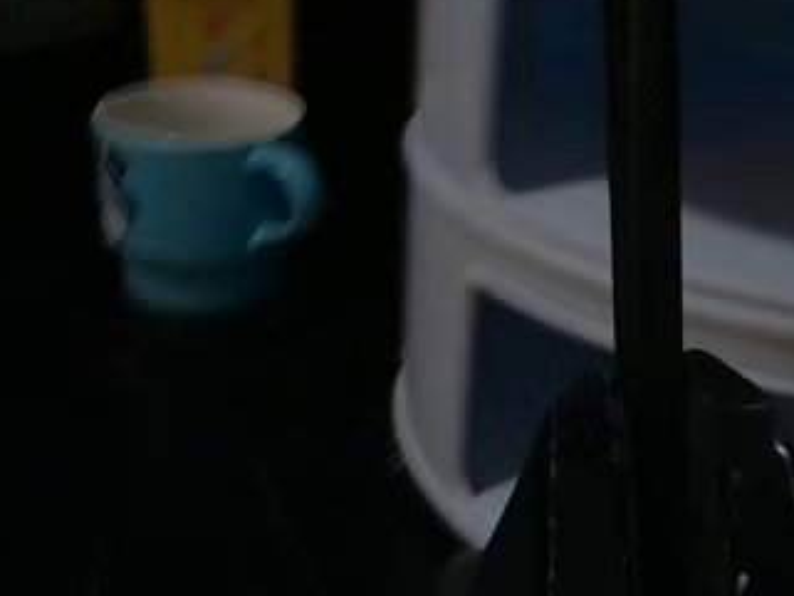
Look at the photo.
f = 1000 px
**Give the horizontal direction the blue mug at <201, 191> has to move in to be centred in the image.**
Right

**Is the blue mug at <201, 191> narrower than 7 cm or not? Answer yes or no.**
No

